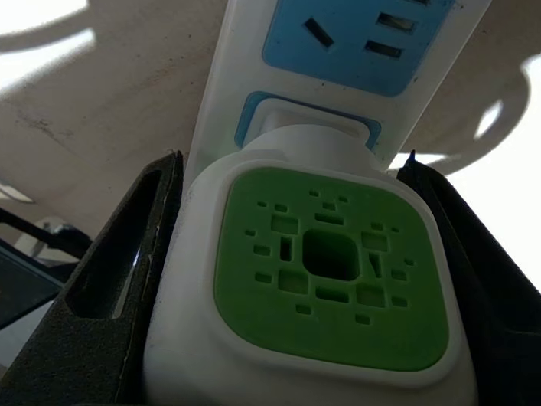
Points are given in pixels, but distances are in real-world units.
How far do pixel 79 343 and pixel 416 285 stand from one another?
5.6cm

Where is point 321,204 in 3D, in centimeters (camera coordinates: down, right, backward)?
(0.0, 0.9, -9.2)

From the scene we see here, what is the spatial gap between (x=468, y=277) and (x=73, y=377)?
0.071 metres

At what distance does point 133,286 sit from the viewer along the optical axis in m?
0.090

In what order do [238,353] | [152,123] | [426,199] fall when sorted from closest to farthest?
[238,353], [426,199], [152,123]

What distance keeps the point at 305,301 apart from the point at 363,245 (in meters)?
0.017

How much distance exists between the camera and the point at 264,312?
7.6 cm

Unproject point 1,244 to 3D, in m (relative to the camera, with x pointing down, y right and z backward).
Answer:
(0.031, -0.198, -0.358)

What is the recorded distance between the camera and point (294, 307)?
78 mm

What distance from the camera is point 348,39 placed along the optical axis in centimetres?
11.1

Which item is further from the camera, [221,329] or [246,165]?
[246,165]

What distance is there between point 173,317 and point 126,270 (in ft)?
0.083

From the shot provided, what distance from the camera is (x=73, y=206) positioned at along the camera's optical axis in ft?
0.587

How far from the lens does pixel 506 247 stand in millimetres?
195

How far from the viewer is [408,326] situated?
8.0 cm

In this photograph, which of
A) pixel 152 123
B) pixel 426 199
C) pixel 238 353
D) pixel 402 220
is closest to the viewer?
pixel 238 353

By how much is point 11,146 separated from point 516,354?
152 millimetres

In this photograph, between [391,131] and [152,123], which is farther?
[152,123]

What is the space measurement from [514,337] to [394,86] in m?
0.061

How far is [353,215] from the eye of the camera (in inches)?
3.63

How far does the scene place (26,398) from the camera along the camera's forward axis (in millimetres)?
71

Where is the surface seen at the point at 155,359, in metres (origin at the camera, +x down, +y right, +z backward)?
(0.024, -0.018, -0.077)

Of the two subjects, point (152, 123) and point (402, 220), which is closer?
point (402, 220)
